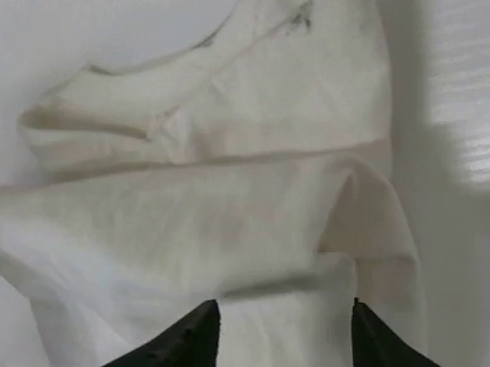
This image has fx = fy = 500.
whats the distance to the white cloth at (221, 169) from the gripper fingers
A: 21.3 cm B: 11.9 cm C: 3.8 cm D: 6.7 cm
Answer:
D
